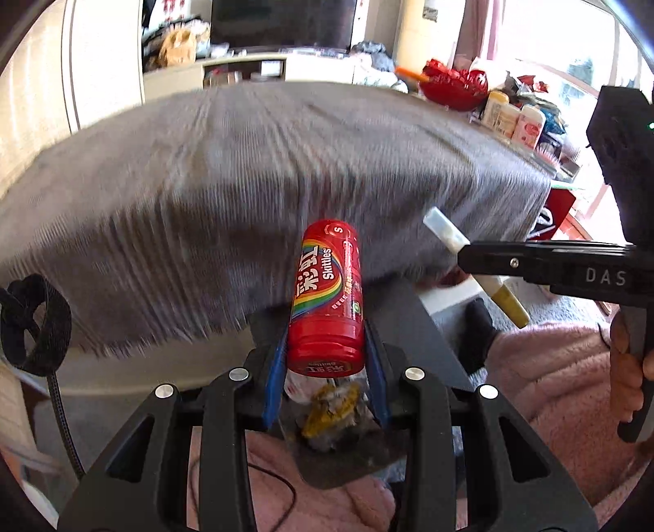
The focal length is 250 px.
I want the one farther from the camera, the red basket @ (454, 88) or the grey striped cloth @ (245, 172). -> The red basket.
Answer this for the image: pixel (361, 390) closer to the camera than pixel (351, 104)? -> No.
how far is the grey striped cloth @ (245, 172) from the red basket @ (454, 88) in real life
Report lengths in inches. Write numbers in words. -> Twenty-four inches.
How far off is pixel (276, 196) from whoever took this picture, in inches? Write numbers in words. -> Six inches.
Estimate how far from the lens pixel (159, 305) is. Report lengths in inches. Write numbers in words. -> Seven inches.
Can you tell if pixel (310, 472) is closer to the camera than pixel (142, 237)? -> No.
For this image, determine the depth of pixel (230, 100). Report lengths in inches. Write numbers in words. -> Twelve inches.
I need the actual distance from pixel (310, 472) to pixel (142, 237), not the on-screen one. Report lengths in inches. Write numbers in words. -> Nine inches.
